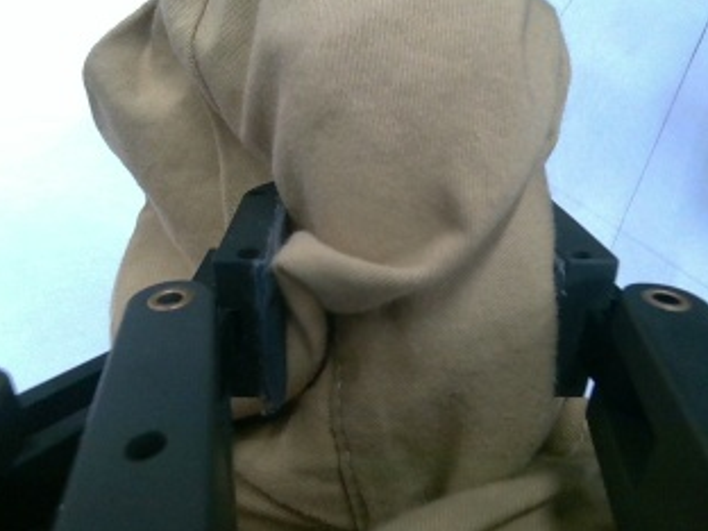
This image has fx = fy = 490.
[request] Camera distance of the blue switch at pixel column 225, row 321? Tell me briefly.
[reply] I can't answer that: there isn't a blue switch in the photo.
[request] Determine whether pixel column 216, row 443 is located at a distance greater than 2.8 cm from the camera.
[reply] yes
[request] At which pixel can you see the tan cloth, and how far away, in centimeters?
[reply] column 389, row 223, 8.3 cm
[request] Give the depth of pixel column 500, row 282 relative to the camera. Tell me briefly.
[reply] Its depth is about 8.4 cm.
